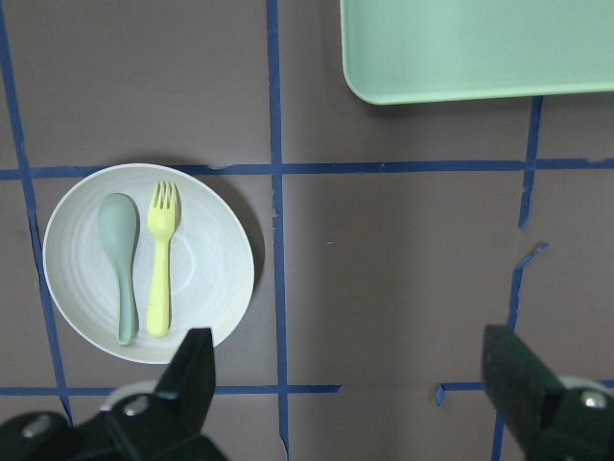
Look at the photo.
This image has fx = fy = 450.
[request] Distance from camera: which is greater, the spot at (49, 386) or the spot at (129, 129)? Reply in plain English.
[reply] In this photo, of the spot at (49, 386) and the spot at (129, 129), the more distant one is the spot at (49, 386).
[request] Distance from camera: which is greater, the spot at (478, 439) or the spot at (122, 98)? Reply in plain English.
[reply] In this photo, of the spot at (478, 439) and the spot at (122, 98), the more distant one is the spot at (478, 439).
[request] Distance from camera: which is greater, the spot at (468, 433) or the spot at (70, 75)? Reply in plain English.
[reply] In this photo, of the spot at (468, 433) and the spot at (70, 75), the more distant one is the spot at (468, 433).
